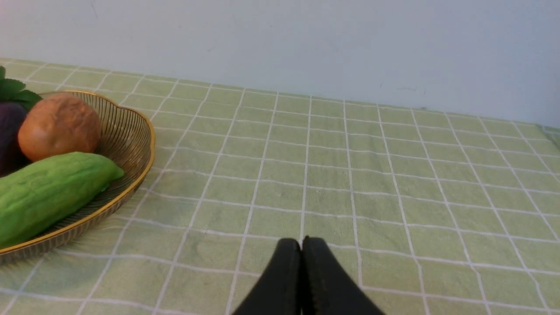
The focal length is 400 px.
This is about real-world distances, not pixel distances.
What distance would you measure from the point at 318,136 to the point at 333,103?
10.3cm

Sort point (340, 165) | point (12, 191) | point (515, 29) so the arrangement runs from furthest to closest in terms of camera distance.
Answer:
point (515, 29) → point (340, 165) → point (12, 191)

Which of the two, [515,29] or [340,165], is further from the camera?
[515,29]

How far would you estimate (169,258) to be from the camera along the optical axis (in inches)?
13.66

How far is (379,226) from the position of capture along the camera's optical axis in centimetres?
40.5

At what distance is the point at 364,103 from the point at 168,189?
34.4 centimetres

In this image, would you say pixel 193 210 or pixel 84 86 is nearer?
pixel 193 210

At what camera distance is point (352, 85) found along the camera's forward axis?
61.2 cm

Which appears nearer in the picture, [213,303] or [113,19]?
[213,303]

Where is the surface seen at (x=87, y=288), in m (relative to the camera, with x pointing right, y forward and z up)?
(-0.159, 0.315, -0.098)

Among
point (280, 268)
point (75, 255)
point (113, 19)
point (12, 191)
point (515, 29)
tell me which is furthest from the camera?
point (113, 19)

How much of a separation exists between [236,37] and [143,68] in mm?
161

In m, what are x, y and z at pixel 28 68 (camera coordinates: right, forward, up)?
(-0.395, 0.605, 0.147)

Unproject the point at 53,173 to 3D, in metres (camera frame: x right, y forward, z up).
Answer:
(-0.195, 0.330, -0.007)

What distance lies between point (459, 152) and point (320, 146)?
0.619 ft

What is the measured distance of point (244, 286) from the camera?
1.087 feet

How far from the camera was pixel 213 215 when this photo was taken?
0.40m

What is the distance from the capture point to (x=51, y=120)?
37.5 cm

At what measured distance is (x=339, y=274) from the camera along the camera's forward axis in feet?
0.30

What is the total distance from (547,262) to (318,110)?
341 mm

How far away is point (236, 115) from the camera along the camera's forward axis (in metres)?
0.56

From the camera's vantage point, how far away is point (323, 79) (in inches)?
24.05

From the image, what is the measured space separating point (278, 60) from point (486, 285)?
0.41 metres
